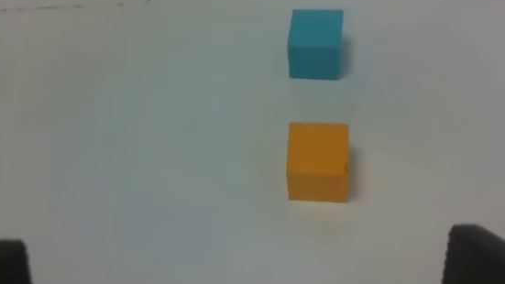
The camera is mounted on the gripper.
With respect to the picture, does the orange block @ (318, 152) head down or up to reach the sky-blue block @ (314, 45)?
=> up
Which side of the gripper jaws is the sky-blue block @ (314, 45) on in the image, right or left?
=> right
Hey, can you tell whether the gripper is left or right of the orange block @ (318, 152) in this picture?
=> left
